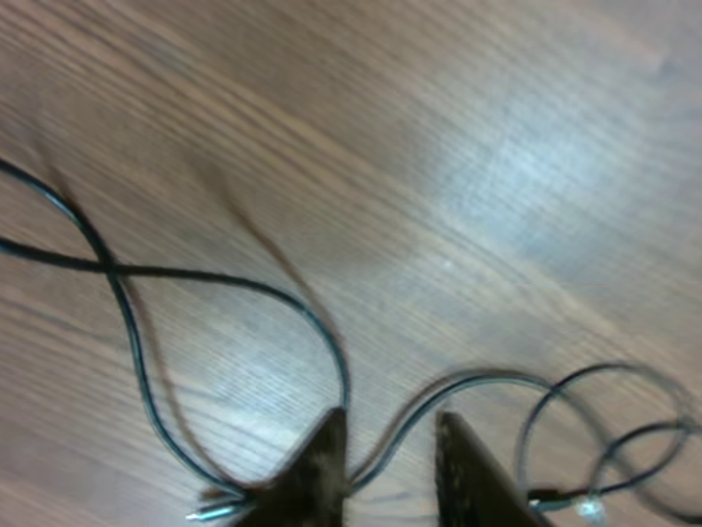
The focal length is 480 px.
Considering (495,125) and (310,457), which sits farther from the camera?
(495,125)

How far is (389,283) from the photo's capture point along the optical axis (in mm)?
261

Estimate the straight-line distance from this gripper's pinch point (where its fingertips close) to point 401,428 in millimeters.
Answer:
203

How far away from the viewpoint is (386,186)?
0.809 feet

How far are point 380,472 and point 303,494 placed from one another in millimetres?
250

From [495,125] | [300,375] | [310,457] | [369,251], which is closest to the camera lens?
[310,457]

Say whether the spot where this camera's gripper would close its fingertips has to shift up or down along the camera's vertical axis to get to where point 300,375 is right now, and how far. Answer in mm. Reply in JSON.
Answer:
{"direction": "down", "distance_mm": 31}

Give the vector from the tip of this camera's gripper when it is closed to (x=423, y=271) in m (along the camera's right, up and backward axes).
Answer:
(0.031, 0.029, -0.163)

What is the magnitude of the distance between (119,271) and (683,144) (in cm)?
30.7

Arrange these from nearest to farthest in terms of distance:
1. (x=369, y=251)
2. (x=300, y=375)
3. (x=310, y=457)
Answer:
(x=310, y=457), (x=369, y=251), (x=300, y=375)

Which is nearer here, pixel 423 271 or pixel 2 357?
pixel 423 271

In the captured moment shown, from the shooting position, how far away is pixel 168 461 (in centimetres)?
30.5

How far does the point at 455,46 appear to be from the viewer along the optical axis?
0.225 metres

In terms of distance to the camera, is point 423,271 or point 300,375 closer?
point 423,271

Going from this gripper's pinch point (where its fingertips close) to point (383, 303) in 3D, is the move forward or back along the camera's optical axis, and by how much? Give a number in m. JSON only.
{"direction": "forward", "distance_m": 0.170}

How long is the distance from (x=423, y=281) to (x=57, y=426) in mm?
238

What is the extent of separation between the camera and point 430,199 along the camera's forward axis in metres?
0.246

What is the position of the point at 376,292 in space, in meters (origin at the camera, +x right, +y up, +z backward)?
(0.015, -0.016, -0.263)

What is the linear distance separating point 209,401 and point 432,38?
0.771 feet

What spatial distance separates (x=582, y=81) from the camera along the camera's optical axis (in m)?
0.224

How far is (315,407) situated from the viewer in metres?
0.286

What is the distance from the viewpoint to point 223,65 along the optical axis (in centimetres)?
23.7

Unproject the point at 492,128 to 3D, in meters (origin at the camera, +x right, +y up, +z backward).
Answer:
(0.071, 0.068, -0.234)

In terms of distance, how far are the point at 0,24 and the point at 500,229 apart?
26.4 centimetres

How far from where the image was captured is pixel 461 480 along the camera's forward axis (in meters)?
0.075

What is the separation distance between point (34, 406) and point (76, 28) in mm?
215

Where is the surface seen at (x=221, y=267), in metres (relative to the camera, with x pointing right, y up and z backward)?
(-0.069, -0.002, -0.266)
